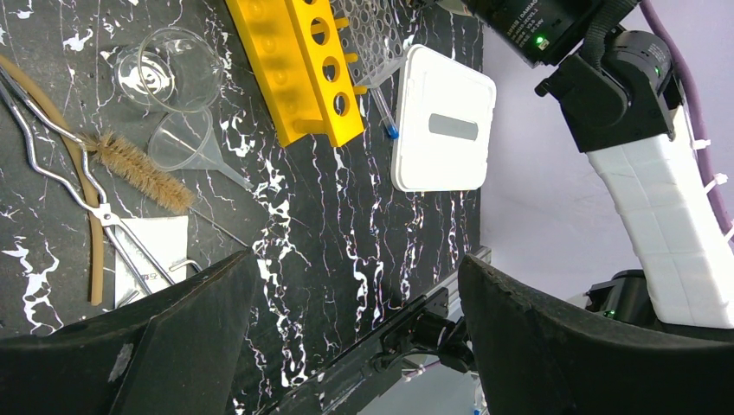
The brush near (118, 155) — how wide is it in reality? roughly 2.5 cm
Which is the more faraway one, the funnel near (182, 146) or the brush near (118, 155)? the funnel
